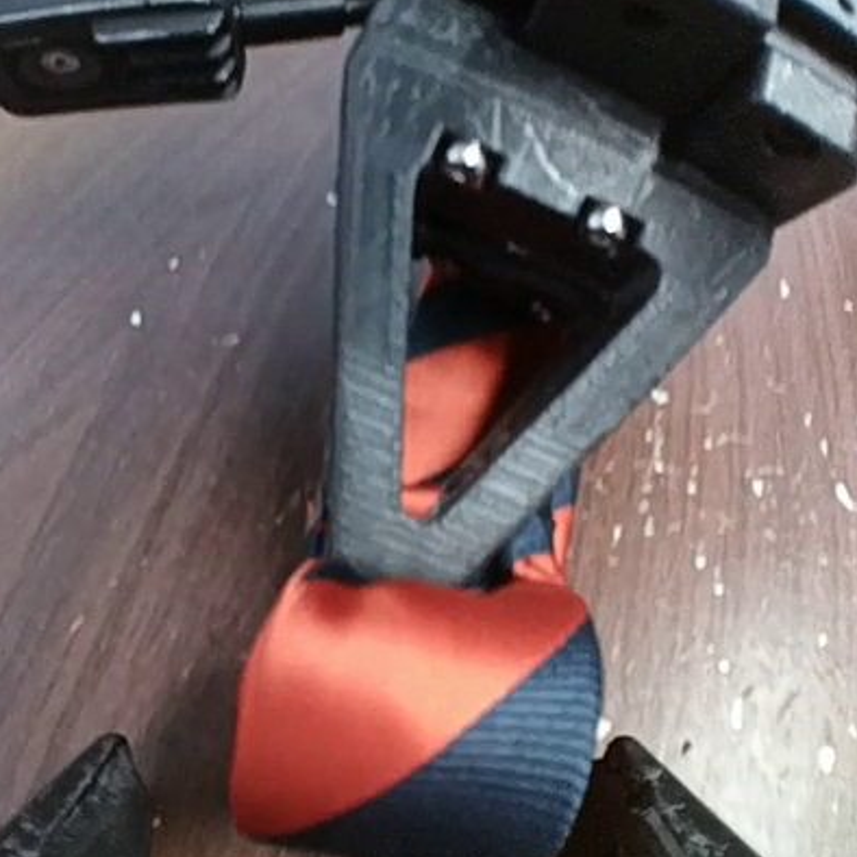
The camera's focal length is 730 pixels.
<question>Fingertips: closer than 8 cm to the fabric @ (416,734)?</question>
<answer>Yes</answer>
